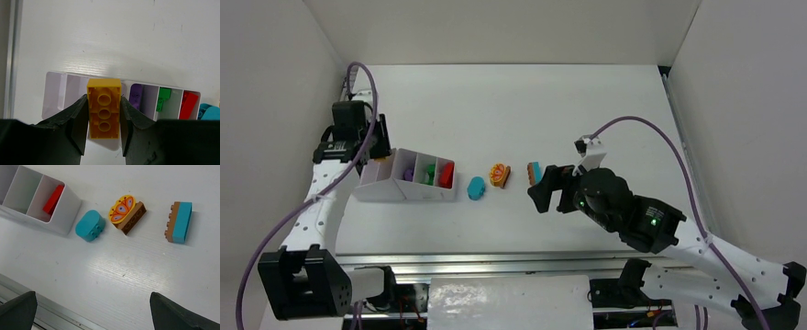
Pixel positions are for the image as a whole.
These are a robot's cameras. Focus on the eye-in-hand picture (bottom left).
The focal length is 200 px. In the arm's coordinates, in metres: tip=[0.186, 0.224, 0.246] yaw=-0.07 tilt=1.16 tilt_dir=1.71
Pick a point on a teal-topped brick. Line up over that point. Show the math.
Teal-topped brick: at (180, 222)
Spot straight below the gripper: (154, 310)
Gap right in the image ≈ 0.058 m
Gap up in the image ≈ 0.142 m
Image right, in the arm's axes = (cos(yaw), sin(yaw)) = (cos(-0.07), sin(-0.07)) = (0.998, -0.070)
Image up, in the arm's axes = (-sin(yaw), cos(yaw)) = (0.070, 0.998)
Move = gap right × image right + gap up × image up = 0.058 × (0.998, -0.070) + 0.142 × (0.070, 0.998) = (0.068, 0.138) m
Target = tip + move = (0.186, 0.224) + (0.068, 0.138) = (0.254, 0.362) m
Distance to move = √(0.068² + 0.138²) = 0.154 m
Lined up before the move (within 0.02 m)? 0.154 ≥ 0.02, so no
